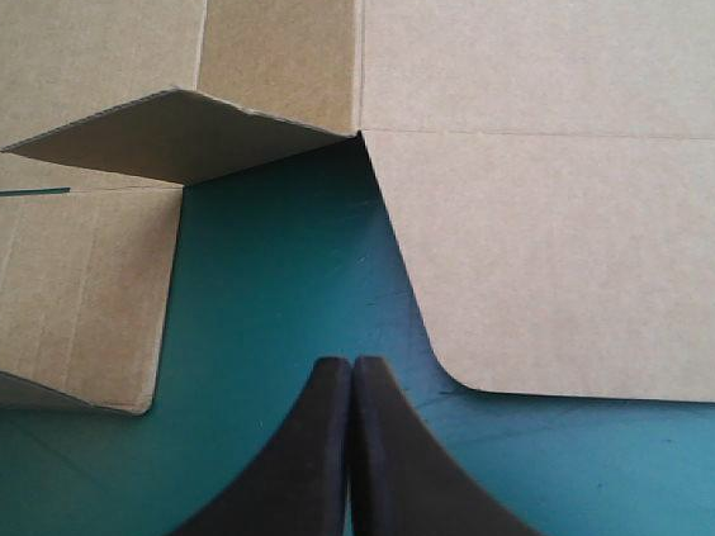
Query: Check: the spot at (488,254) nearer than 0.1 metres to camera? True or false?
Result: false
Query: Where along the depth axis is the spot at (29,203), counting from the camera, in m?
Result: 0.310 metres
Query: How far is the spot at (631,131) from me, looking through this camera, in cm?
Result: 25.2 centimetres
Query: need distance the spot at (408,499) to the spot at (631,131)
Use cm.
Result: 22.1 centimetres
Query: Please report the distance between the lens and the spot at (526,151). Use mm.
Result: 255 millimetres
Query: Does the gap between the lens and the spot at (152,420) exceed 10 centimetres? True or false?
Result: true
